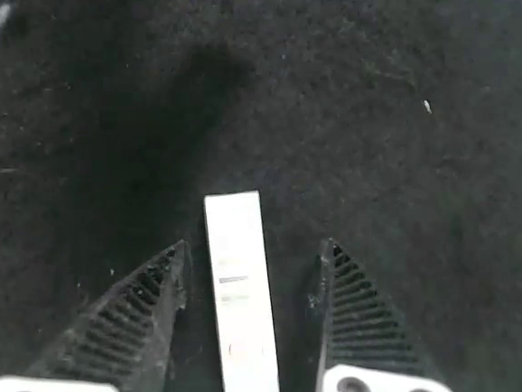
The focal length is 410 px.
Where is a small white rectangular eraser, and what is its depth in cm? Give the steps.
Pixel: (238, 297)
Edges: (215, 302), (269, 297)
Apparent size = √((269 − 215)² + (302 − 297)²) = 54 px
Actual size ≈ 1.7 cm
Distance from the camera = focal length × actual size ÷ apparent size = 410 × 1.7 ÷ 54 = 12.9 cm
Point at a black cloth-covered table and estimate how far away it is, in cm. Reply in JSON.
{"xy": [396, 98], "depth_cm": 14.9}
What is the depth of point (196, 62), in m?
0.146
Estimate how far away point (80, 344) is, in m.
0.090
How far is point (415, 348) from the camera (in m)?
0.089
